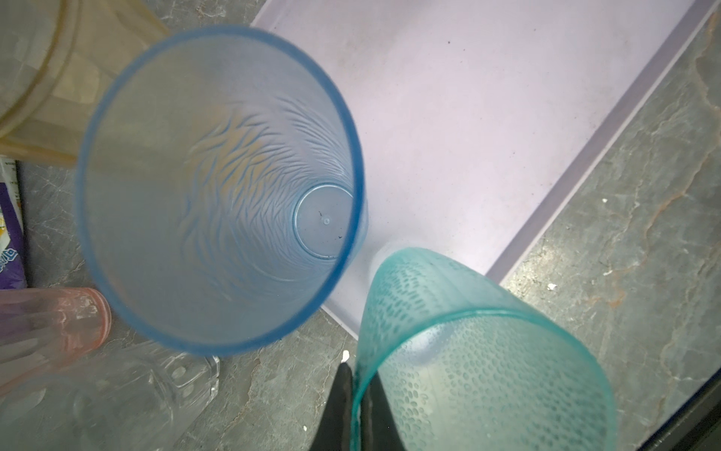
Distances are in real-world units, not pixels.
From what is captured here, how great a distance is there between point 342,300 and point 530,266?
145 millimetres

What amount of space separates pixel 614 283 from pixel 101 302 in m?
0.42

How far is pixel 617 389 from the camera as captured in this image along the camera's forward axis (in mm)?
182

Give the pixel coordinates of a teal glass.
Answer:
(487, 351)

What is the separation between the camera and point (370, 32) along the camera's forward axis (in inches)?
8.06

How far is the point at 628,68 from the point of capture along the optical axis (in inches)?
7.20

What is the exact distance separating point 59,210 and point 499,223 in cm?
39.1

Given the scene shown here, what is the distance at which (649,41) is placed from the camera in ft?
0.60

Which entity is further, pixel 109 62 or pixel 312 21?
pixel 312 21

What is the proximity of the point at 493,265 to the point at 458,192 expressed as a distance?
5.8cm

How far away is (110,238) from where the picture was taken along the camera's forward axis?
0.08m

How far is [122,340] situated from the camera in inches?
8.92

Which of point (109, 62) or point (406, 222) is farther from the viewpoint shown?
point (406, 222)

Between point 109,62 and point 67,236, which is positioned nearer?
point 109,62

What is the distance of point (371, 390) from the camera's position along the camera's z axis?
2.98 inches

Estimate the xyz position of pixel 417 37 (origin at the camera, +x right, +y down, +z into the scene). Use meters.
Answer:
(0.046, -0.142, 0.200)

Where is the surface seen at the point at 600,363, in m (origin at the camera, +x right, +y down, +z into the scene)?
(0.177, 0.092, 0.184)

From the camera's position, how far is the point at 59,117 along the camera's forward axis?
82 millimetres

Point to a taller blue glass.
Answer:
(218, 187)
